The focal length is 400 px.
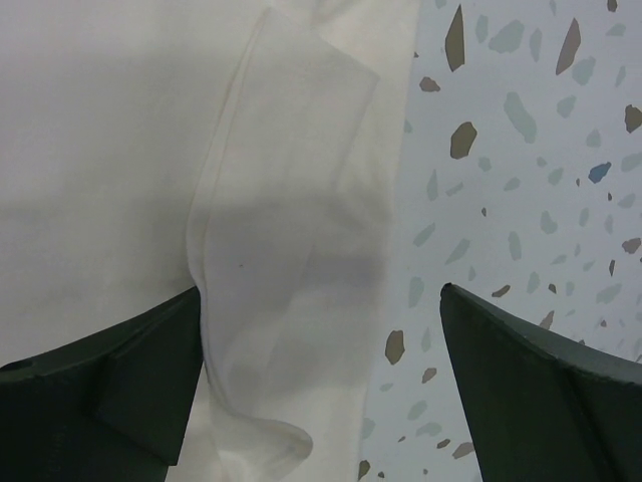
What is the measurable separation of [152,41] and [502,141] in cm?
16.7

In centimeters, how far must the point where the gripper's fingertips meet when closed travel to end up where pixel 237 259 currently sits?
4.0

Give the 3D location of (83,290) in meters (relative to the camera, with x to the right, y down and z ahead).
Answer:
(-0.091, 0.016, 0.144)

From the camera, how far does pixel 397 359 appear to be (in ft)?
0.708

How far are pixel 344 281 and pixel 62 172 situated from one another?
12.0 cm

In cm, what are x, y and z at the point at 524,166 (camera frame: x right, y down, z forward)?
(10.7, -4.4, 21.5)

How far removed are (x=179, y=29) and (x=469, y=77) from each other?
0.426 feet

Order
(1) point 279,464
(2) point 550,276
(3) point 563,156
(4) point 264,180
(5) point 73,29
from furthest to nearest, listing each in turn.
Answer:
(2) point 550,276
(3) point 563,156
(1) point 279,464
(4) point 264,180
(5) point 73,29

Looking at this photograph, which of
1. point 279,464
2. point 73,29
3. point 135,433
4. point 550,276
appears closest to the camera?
point 135,433

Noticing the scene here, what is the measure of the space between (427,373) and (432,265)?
6.6 centimetres

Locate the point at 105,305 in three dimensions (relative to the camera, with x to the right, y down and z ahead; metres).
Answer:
(-0.085, 0.022, 0.149)

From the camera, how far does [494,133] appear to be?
7.90 inches

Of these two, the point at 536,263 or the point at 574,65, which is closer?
the point at 574,65

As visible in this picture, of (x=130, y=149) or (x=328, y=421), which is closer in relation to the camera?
(x=130, y=149)

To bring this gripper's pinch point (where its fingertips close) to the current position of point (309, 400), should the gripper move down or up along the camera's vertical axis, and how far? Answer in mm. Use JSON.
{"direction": "down", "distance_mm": 59}

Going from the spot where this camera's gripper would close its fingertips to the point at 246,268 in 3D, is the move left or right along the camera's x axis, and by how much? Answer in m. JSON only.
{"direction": "left", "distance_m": 0.033}

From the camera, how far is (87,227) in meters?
0.140

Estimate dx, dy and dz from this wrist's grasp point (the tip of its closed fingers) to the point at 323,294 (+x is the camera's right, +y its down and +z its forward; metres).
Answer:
(-0.001, 0.004, 0.035)

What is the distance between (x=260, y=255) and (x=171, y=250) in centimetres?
3.5

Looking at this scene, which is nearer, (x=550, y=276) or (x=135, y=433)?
(x=135, y=433)

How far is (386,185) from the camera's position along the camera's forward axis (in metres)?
0.183

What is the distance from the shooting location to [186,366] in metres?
0.122

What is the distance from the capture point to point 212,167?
151 mm

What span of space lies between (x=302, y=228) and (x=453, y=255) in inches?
3.53

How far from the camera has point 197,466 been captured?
181mm

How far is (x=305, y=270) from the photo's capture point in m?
0.177

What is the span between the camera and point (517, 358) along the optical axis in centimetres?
9.0
